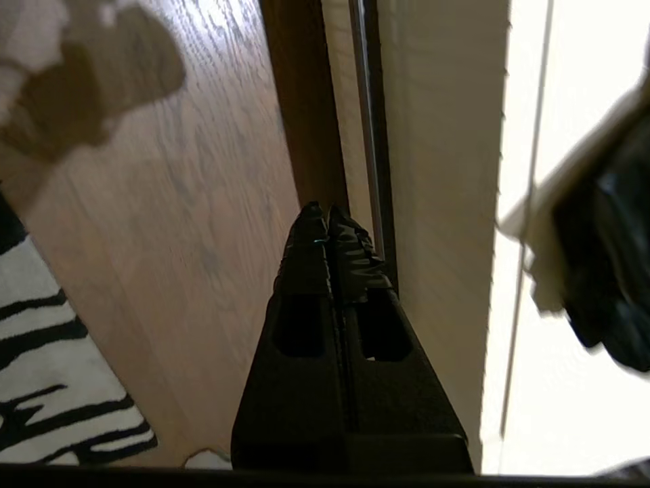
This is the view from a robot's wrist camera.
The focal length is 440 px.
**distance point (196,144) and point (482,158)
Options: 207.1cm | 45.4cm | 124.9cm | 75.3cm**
45.4cm

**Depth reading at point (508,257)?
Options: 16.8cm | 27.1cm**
27.1cm

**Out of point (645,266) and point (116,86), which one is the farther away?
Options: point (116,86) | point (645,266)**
point (116,86)

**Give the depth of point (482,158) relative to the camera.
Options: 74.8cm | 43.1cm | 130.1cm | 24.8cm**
24.8cm

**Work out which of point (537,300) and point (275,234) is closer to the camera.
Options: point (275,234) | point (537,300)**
point (537,300)

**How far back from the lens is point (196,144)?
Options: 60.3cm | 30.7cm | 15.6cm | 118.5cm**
60.3cm

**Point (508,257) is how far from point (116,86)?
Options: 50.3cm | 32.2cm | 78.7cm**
50.3cm

